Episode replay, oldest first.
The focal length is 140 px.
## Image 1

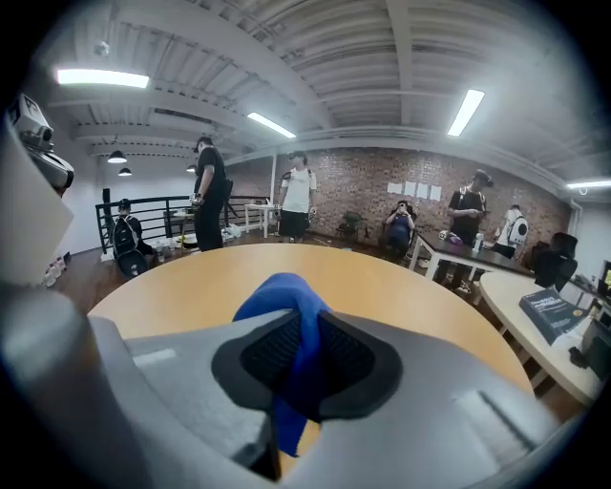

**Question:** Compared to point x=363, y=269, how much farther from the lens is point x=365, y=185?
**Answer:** 2.51 metres

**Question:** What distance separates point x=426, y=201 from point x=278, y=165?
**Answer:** 3.98 metres

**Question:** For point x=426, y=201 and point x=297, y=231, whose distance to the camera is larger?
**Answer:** point x=426, y=201

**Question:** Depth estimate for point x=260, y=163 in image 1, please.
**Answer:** 4.39 metres

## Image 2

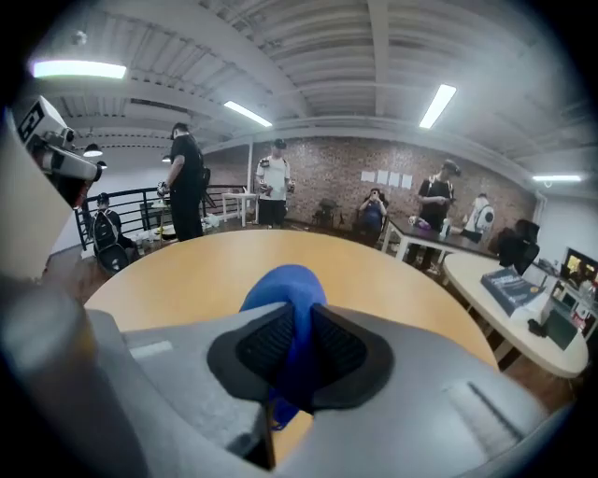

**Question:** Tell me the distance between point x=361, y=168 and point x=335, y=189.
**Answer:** 0.75 metres

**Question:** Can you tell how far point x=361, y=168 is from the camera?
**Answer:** 2.91 metres

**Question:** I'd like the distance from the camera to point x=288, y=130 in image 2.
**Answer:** 3.25 metres

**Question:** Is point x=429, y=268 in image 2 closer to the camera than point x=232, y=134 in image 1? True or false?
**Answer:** true

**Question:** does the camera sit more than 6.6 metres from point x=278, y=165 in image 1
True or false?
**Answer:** false

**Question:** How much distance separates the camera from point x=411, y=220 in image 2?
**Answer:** 1.44 metres

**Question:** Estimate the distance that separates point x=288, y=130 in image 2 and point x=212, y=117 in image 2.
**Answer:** 1.91 metres

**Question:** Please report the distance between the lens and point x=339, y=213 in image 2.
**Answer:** 3.35 metres

